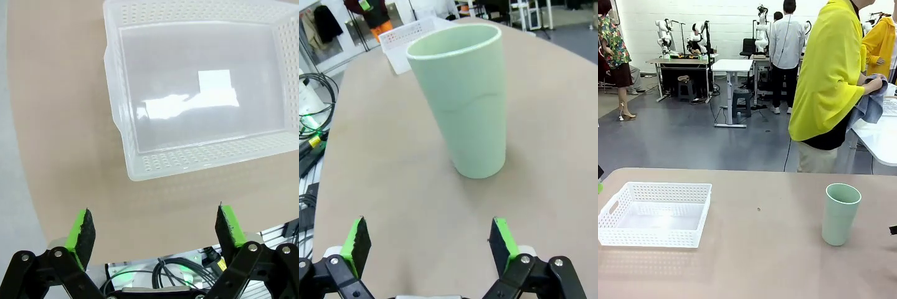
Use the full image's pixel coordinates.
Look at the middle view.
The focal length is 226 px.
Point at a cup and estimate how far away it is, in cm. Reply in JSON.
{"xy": [468, 99], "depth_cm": 17.8}
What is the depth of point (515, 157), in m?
0.27
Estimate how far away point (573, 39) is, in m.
2.28
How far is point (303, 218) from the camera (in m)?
0.49
